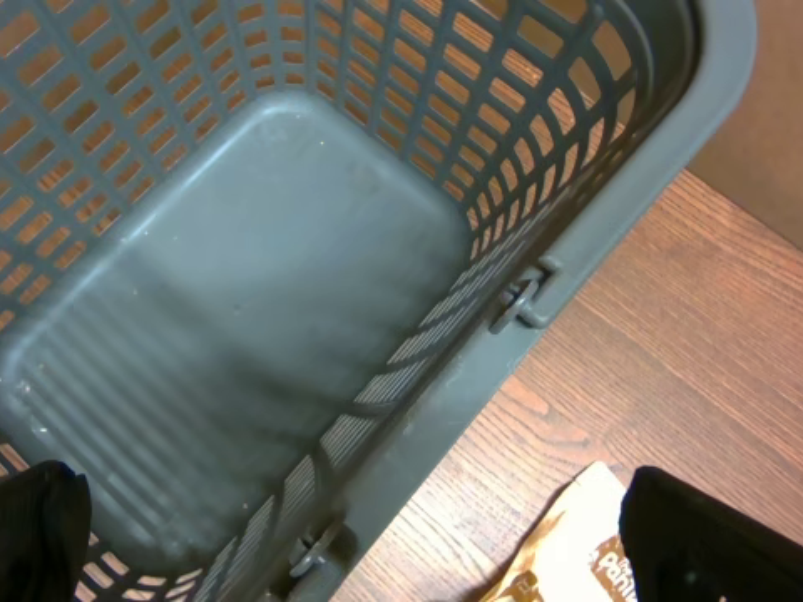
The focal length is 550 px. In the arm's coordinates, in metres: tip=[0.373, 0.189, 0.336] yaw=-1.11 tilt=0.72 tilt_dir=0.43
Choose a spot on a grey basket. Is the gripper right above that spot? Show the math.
Grey basket: pixel (225, 318)
Where the gripper would land: (334, 481)
Gap right in the image ~ -0.084 m
Gap up in the image ~ 0.109 m
Image right, in the arm's axes = (cos(yaw), sin(yaw)) = (cos(-1.11), sin(-1.11)) = (0.445, -0.896)
Image up, in the arm's axes = (-sin(yaw), cos(yaw)) = (0.896, 0.445)
Move = gap right * image right + gap up * image up = -0.084 * (0.445, -0.896) + 0.109 * (0.896, 0.445) = (0.060, 0.124) m
New position = tip + move = (0.373, 0.189) + (0.060, 0.124) = (0.433, 0.313) m
Length of the move = sqrt(0.060**2 + 0.124**2) = 0.138 m
Lined up (within 0.02 m)? 0.138 >= 0.02, so no
